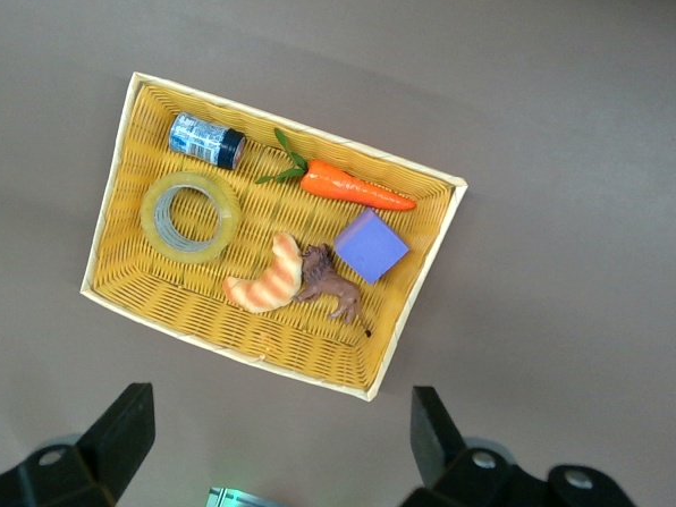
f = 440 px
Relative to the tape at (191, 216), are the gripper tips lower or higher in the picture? lower
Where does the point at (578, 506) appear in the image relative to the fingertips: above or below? below
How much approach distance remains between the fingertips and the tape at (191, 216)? 42.0 centimetres
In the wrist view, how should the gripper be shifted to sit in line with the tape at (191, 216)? 14.9 centimetres to the left / 3.8 centimetres up
